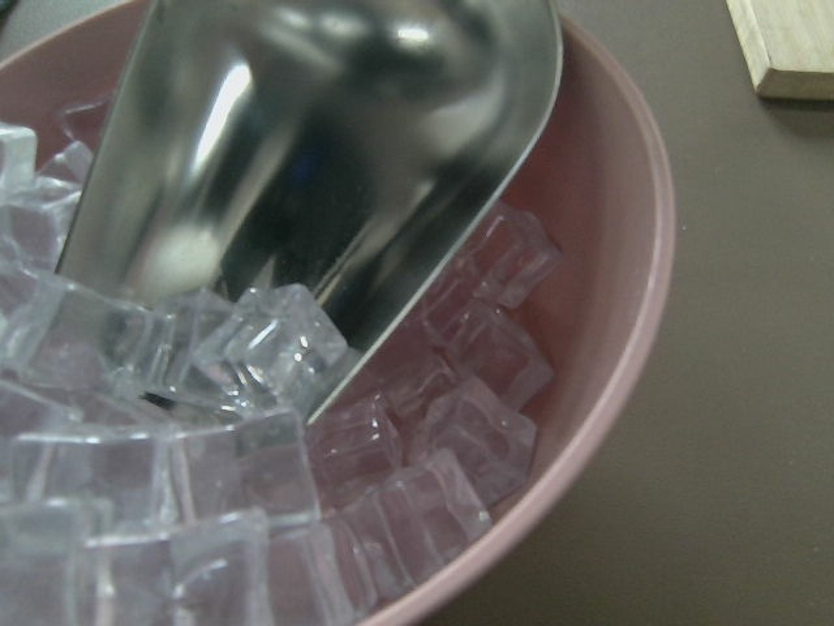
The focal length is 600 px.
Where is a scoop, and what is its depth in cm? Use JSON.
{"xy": [322, 144], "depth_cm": 14.1}
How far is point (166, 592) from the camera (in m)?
0.100
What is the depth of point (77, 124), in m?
0.185
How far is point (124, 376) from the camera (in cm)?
12.7
